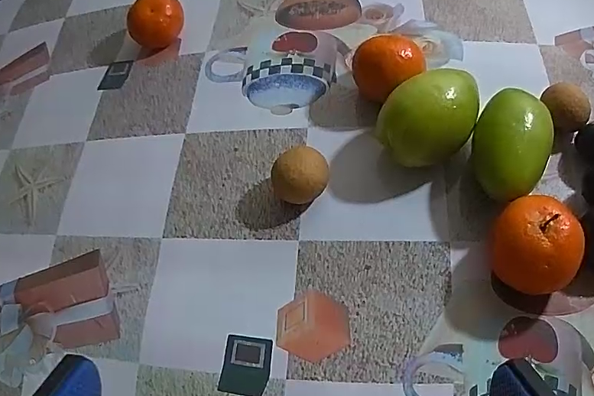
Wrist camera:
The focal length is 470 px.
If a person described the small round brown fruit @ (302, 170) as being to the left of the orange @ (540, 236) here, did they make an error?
no

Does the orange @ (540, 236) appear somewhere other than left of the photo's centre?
yes

